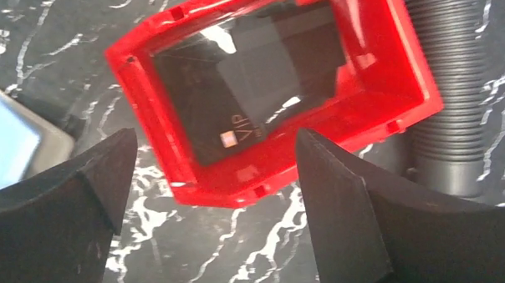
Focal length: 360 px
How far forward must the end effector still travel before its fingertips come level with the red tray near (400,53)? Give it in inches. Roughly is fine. About 3 in along the axis.
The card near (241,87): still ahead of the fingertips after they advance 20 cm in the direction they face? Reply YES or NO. NO
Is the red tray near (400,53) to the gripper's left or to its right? Right, as far as I can tell.
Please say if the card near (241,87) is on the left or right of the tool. My answer: right.
